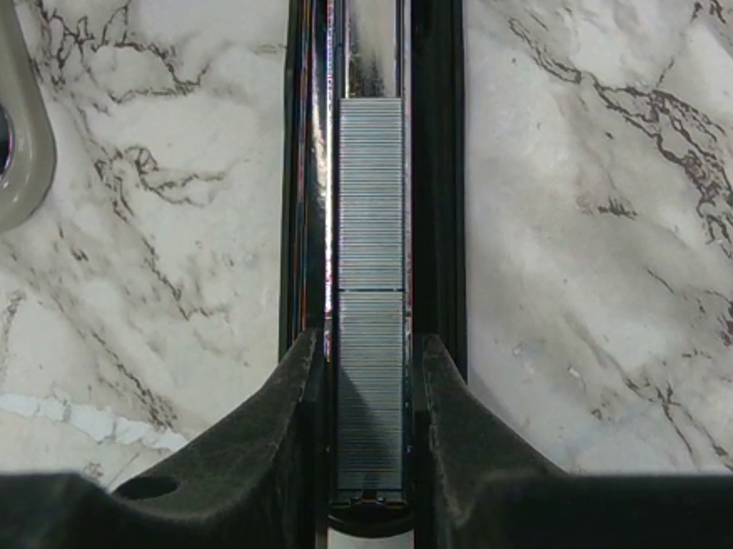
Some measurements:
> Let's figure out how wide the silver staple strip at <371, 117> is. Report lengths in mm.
12 mm
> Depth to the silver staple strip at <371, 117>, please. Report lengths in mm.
135 mm
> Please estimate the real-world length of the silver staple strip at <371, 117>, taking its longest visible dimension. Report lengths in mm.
71 mm
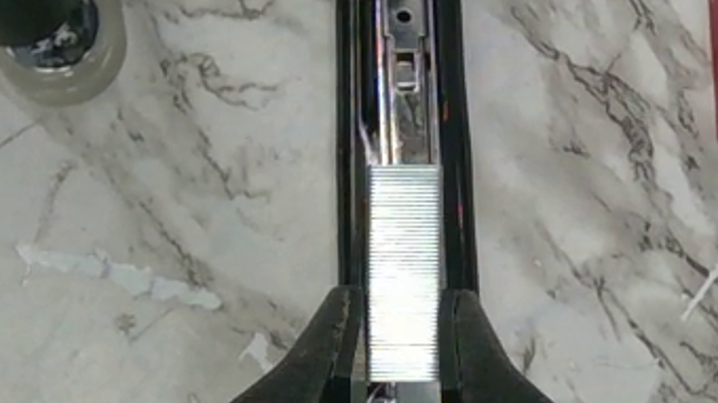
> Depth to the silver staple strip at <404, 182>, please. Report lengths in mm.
158 mm
